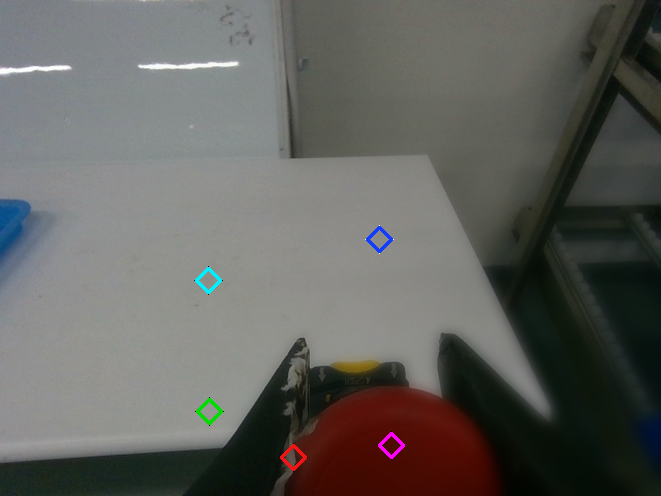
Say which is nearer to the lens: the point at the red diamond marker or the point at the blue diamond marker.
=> The point at the red diamond marker.
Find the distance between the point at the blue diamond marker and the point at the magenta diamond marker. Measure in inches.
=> 20.1 inches.
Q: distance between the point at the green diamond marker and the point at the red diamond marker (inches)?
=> 13.7 inches.
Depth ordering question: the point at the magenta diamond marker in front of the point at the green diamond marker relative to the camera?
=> Yes.
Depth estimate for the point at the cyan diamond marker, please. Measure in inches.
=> 20.0 inches.
